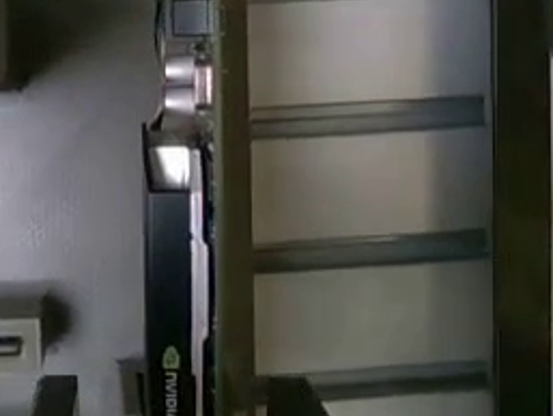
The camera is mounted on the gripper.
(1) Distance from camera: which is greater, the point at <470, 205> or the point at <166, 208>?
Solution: the point at <470, 205>
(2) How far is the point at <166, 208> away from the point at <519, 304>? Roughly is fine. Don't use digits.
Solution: twelve centimetres
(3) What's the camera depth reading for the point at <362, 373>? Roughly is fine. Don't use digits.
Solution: twenty-six centimetres
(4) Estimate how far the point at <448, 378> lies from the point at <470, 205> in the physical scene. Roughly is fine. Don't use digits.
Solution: five centimetres
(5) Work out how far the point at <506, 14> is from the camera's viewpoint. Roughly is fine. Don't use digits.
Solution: twenty-four centimetres
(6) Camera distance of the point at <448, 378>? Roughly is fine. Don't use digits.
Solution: twenty-seven centimetres
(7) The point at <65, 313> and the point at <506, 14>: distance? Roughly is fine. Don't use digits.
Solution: fourteen centimetres
